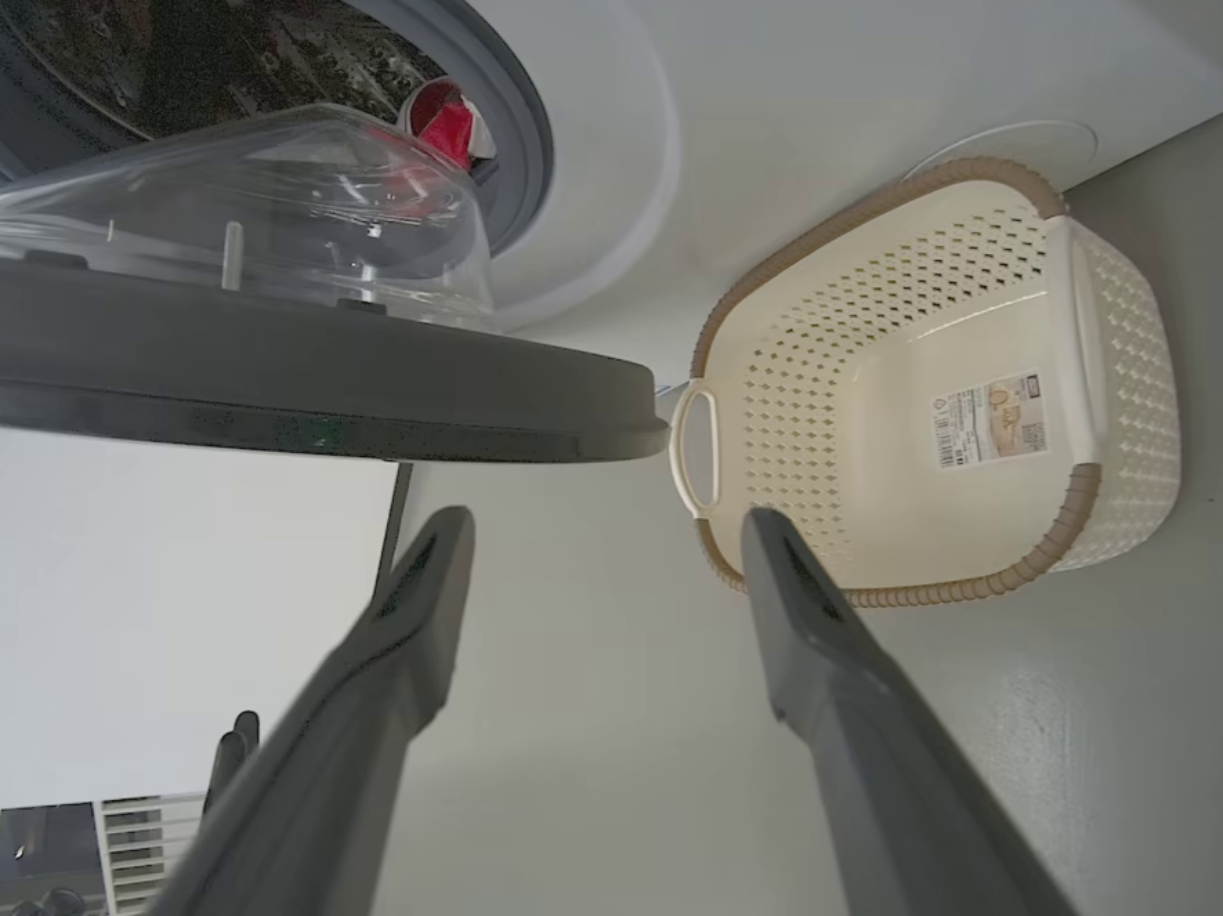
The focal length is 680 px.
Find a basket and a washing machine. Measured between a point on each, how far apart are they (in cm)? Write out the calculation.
Basket: at (934, 386), depth ≈ 53.1 cm
Washing machine: at (719, 71), depth ≈ 31.7 cm
Gap in the image plane ≈ 24.4 cm
Depth gap = 53.1 - 31.7 = 21.4 cm
Distance = √(gap in the image plane² + depth gap²) = √(24.4² + 21.4²) = 32.5 cm
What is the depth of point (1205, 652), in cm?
36.9
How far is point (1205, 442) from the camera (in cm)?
37.4
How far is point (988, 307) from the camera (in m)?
0.490
